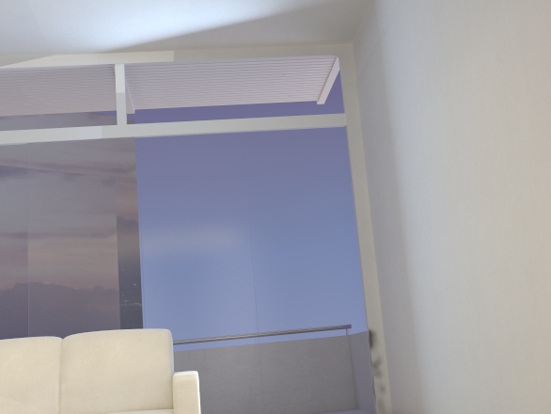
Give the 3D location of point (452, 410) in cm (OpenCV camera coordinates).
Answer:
(120, 138, 568)

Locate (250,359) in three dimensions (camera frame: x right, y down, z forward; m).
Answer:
(-0.22, 1.37, 7.62)

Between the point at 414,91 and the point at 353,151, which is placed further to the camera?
the point at 353,151

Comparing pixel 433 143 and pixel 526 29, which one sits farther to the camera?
pixel 433 143

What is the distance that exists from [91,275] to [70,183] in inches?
34.4

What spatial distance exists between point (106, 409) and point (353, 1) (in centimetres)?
410

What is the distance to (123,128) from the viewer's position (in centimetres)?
789

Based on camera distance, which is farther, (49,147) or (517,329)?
(49,147)

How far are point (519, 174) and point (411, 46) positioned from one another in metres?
2.13

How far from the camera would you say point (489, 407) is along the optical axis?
492 centimetres

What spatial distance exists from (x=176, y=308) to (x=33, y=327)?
48.8 inches

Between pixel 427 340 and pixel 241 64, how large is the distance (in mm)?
3543

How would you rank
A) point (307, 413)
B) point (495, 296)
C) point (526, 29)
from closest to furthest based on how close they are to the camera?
point (526, 29)
point (495, 296)
point (307, 413)

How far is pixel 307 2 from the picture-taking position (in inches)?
282

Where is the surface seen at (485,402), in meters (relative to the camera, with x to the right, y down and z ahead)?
(1.25, 1.16, 4.99)

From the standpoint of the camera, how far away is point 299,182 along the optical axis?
796 centimetres

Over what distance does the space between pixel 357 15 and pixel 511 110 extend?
11.8 feet

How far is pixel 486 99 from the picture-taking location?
15.0 ft

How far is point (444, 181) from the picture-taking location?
5.47m

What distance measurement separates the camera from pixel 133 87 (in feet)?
28.8

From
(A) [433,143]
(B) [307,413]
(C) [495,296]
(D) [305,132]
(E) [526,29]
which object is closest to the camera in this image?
(E) [526,29]

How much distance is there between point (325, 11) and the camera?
24.3 feet

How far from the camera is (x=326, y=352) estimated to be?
7.68 metres
